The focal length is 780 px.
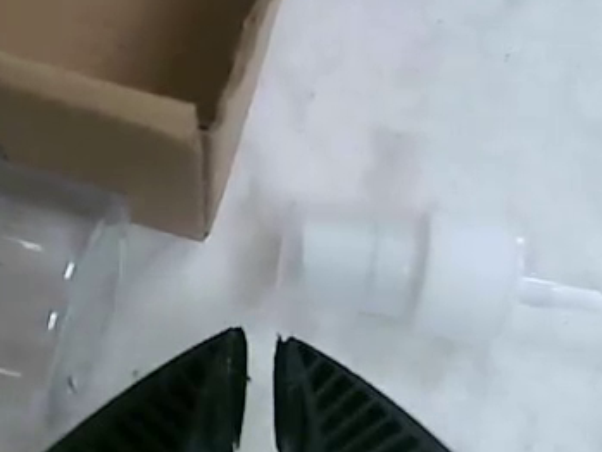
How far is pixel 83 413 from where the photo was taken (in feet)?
0.479

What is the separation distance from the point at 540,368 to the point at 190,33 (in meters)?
0.101

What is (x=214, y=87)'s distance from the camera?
16.6cm

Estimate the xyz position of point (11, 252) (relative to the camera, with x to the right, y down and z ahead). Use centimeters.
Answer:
(-5.7, 0.5, 15.2)

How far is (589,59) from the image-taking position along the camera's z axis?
0.180 meters

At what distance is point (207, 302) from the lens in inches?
6.10

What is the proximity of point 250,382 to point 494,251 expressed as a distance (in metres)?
0.054

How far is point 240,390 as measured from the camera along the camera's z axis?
13.7cm

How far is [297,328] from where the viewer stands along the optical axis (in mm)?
155

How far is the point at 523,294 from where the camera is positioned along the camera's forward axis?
6.35 inches

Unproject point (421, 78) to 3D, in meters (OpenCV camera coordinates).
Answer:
(0.027, -0.033, 0.175)

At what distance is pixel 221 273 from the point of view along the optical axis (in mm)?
157

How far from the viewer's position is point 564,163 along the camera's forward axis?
0.172 meters

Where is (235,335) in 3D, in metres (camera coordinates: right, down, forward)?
(-0.012, 0.020, 0.138)

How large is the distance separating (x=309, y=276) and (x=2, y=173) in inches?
2.39

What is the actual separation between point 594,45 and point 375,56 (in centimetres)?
5.1

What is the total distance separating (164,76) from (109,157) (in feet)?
0.150

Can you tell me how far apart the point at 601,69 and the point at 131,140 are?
11.5 centimetres
